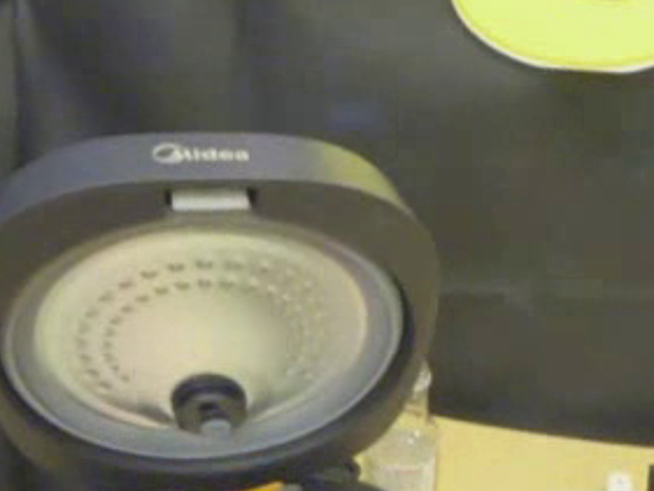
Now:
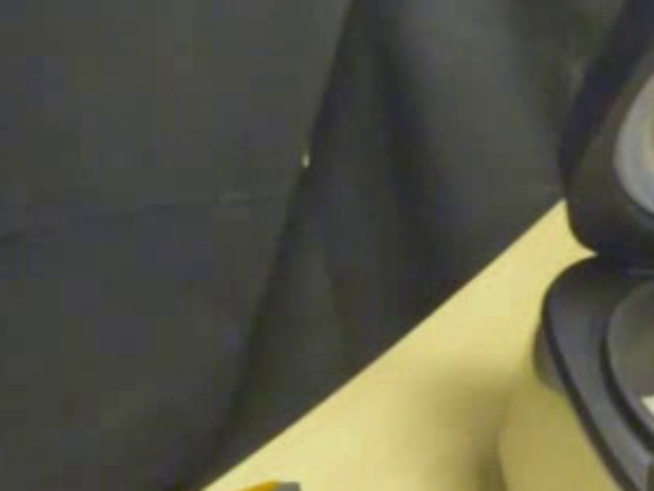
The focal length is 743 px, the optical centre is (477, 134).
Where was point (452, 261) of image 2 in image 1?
hidden
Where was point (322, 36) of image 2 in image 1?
out of view
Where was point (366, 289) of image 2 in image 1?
out of view
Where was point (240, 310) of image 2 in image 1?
out of view
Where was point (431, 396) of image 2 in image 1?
out of view
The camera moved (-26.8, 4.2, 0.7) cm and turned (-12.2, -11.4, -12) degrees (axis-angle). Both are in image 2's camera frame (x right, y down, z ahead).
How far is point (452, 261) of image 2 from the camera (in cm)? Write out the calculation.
Same point in image 1: hidden, so can't triangulate
Depth ≈ 105.6 cm
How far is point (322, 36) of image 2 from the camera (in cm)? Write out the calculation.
Same point in image 1: out of view, so can't triangulate
Depth ≈ 91.9 cm
